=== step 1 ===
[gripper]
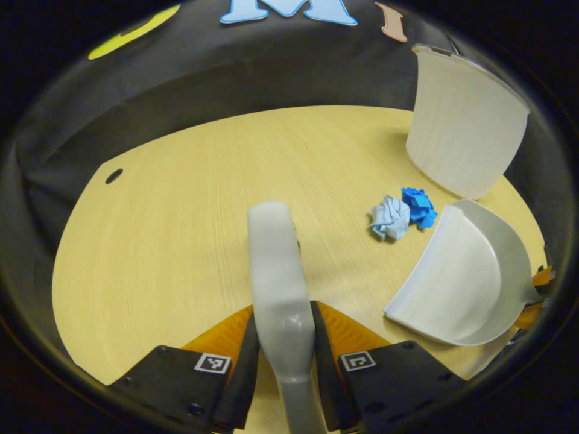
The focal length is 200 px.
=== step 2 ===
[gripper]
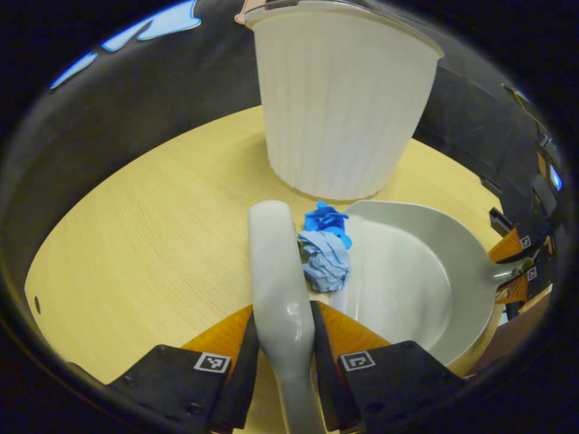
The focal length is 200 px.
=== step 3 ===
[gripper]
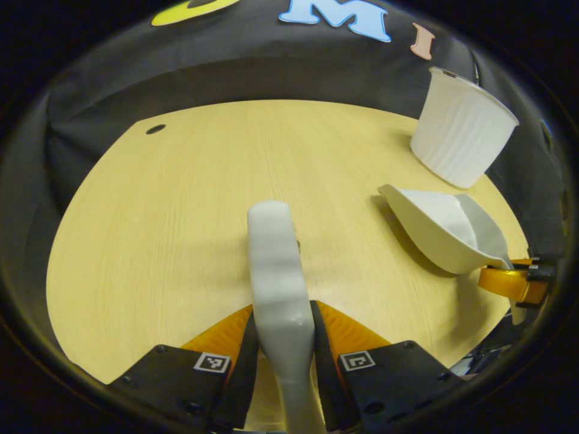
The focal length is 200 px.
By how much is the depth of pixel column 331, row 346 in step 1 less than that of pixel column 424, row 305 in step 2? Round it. 8 centimetres.
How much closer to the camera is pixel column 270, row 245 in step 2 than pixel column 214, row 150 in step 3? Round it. 17 centimetres.
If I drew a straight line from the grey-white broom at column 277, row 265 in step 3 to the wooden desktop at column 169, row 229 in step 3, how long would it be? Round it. About 17 centimetres.
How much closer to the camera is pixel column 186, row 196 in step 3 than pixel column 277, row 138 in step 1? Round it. 10 centimetres.
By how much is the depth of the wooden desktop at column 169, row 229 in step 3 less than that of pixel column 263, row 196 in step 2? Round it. 6 centimetres.
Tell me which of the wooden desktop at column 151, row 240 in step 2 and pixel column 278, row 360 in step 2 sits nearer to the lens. Pixel column 278, row 360 in step 2.
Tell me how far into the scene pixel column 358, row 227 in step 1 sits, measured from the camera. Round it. About 21 centimetres.
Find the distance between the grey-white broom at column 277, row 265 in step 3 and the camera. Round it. About 12 centimetres.
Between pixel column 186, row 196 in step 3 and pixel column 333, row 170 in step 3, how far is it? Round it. About 22 centimetres.
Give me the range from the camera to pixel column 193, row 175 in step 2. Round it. About 29 centimetres.
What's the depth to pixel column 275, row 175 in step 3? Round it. About 27 centimetres.
